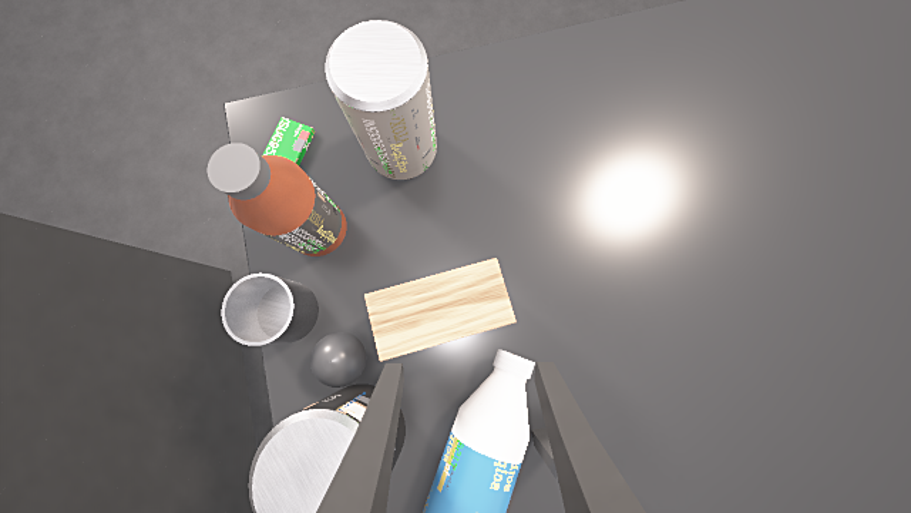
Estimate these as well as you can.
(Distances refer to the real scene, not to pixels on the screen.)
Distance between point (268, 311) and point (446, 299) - 17.6 centimeters
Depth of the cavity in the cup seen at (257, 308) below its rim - 4.7 centimeters
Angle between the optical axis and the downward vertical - 11 deg
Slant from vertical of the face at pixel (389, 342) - 90 deg
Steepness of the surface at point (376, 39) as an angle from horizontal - 0 deg
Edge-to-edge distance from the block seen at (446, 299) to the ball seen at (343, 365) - 2.4 centimeters
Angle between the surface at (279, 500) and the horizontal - 0 deg
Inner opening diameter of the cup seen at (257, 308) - 4.8 centimeters
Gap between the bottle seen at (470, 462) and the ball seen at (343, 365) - 8.2 centimeters
